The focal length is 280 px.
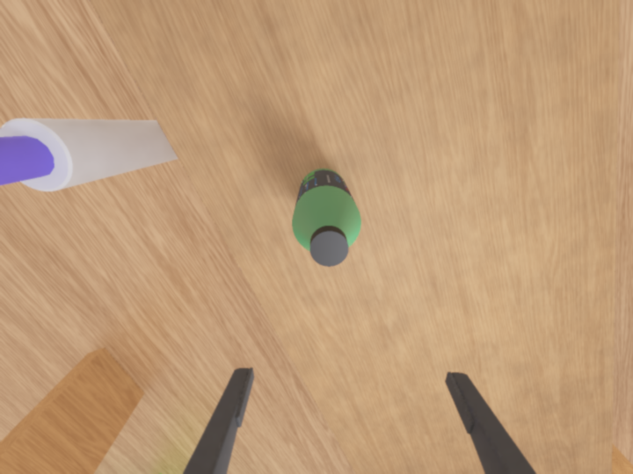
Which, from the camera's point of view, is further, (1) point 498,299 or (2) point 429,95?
(1) point 498,299

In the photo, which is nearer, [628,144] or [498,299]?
[498,299]

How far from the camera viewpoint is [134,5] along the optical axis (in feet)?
1.016

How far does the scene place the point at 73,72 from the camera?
0.879 metres

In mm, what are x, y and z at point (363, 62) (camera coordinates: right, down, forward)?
(56, -207, 331)

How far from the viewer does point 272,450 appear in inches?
62.70

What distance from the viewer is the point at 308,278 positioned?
0.442 m

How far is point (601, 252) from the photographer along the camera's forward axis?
42.6 cm

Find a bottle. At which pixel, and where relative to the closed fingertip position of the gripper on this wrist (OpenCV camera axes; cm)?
[325, 215], offset (-0.6, -7.7, 11.4)

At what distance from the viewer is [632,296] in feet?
3.941

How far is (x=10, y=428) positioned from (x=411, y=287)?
2315 millimetres

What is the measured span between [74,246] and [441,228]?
4.397 feet

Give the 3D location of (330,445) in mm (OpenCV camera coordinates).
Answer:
(77, 1180, 1576)

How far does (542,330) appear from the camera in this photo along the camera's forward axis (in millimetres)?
483

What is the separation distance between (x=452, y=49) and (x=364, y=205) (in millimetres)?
210

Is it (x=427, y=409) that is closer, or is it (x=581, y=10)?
(x=581, y=10)

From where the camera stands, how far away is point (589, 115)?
35.3cm

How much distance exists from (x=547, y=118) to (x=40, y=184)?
2.163ft
